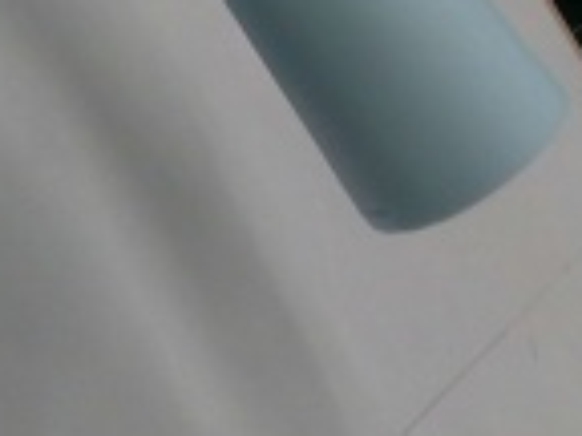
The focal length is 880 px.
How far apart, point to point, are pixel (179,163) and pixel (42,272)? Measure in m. 0.042
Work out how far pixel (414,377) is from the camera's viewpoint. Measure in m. 0.192
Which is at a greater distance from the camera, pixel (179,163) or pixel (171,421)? pixel (179,163)
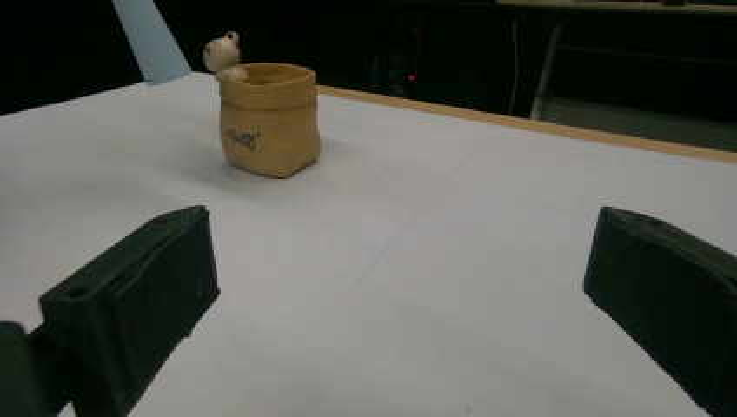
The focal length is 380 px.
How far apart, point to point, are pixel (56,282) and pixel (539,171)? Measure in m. 0.350
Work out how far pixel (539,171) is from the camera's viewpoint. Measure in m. 0.325
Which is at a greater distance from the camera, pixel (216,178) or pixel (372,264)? pixel (216,178)
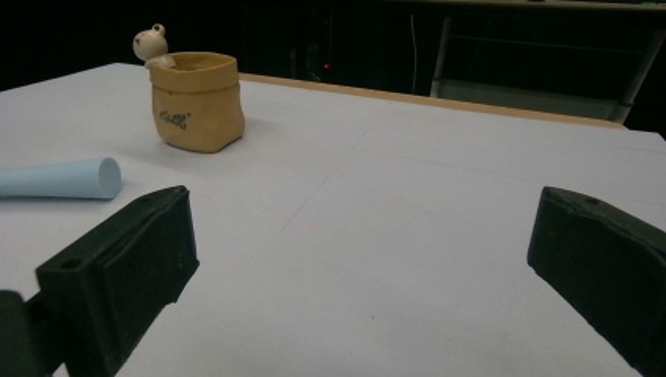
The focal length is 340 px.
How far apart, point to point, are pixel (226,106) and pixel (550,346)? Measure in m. 0.291
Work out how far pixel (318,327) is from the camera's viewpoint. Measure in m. 0.168
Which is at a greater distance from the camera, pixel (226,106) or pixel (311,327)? pixel (226,106)
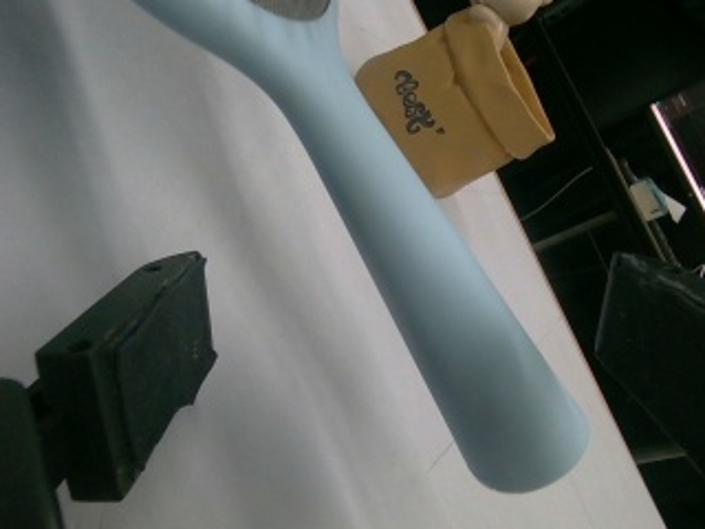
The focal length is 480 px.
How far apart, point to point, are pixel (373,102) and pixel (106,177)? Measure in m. 0.151
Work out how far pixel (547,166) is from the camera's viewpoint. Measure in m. 1.582
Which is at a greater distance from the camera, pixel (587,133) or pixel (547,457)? pixel (587,133)
